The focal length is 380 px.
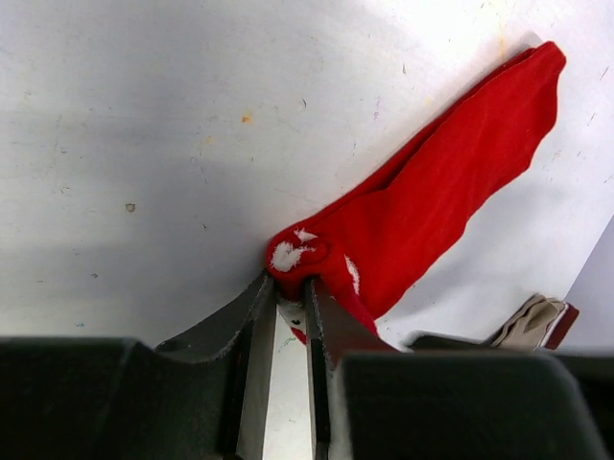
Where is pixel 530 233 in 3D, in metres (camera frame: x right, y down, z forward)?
(0.193, 0.001, 0.320)

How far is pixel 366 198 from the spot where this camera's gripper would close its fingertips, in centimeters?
4.6

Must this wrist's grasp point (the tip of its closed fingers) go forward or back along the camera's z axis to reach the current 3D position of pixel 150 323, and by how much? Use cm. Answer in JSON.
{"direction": "back", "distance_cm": 2.1}

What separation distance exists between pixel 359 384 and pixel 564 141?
32.1cm

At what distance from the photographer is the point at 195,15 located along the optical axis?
0.313 feet

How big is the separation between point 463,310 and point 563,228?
165 millimetres

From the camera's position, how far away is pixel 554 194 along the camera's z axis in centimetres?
31.4

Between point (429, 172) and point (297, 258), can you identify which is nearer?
point (297, 258)

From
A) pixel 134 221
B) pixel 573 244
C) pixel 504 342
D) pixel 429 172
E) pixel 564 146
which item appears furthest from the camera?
pixel 573 244

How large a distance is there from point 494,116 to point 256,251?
5.43 inches

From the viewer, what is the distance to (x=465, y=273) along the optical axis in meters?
0.273

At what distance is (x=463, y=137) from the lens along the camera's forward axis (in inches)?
6.94

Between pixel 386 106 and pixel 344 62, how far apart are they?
0.096 ft

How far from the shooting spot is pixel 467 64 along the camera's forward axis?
6.69 inches

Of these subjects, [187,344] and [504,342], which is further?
[504,342]

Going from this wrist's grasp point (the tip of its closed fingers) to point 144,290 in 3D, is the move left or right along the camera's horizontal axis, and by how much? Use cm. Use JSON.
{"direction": "left", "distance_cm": 4.6}

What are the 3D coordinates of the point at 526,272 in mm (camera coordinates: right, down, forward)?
(215, 39, 362)

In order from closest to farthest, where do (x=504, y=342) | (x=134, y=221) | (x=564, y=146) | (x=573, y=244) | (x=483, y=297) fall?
1. (x=134, y=221)
2. (x=564, y=146)
3. (x=483, y=297)
4. (x=504, y=342)
5. (x=573, y=244)

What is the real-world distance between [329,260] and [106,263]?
0.075 meters

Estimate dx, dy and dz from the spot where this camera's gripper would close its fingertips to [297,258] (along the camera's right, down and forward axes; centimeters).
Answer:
(0.3, -0.8, -1.2)

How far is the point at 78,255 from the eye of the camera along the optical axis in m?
0.104

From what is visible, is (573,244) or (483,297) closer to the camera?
(483,297)

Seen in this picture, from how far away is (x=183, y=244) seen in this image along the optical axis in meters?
0.123

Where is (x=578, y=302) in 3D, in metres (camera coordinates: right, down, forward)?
(0.406, 0.104, 0.554)

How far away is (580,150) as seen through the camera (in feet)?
1.011

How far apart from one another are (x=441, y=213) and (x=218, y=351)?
0.152 meters

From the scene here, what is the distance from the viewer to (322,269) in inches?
5.53
